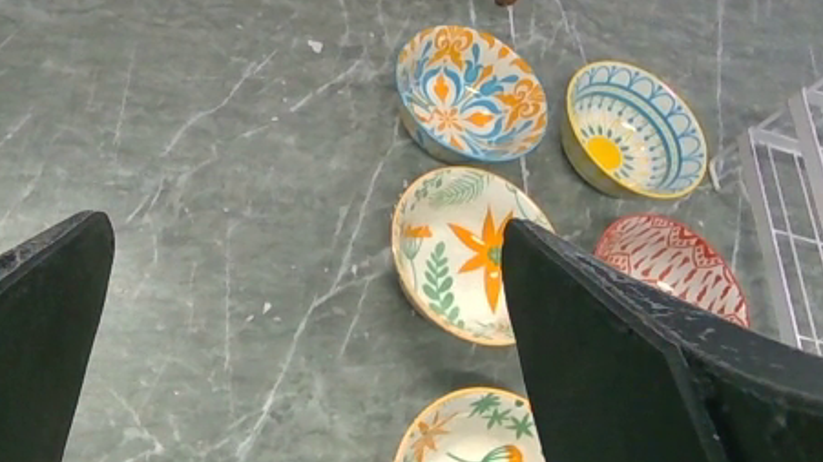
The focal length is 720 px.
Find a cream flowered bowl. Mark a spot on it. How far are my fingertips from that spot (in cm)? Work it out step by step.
Where the fingertips would meet: at (316, 230), depth ~ 14.9 cm
Cream flowered bowl: at (451, 216), depth ~ 50.5 cm
Ahead = object depth - fingertip depth = 50.5 - 14.9 = 35.6 cm
Right of the fingertips ~ 9.9 cm
Down from the fingertips ~ 3.5 cm
Straight-line distance = sqrt(ahead**2 + right**2 + down**2) = sqrt(35.6**2 + 9.9**2 + 3.5**2) = 37.1 cm
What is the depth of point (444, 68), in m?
0.573
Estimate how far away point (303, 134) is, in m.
0.533
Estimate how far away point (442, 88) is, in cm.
57.5
